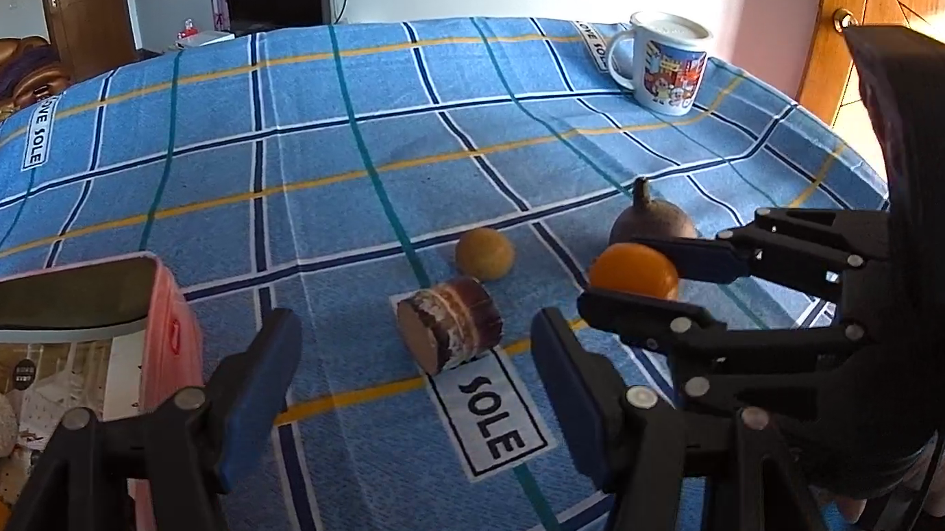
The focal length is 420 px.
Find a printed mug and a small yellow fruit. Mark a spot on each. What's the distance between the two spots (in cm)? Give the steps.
Printed mug: at (671, 46), depth ≈ 33.7 cm
Small yellow fruit: at (485, 253), depth ≈ 19.6 cm
Difference in the image plane ≈ 28.7 cm
Depth difference = 33.7 - 19.6 = 14.1 cm
Straight-line distance = √(difference in the image plane² + depth difference²) = √(28.7² + 14.1²) = 32.0 cm
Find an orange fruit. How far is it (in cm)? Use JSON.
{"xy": [633, 268], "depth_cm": 14.7}
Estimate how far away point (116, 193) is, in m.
0.26
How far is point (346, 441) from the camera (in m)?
0.13
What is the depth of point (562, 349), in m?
0.09
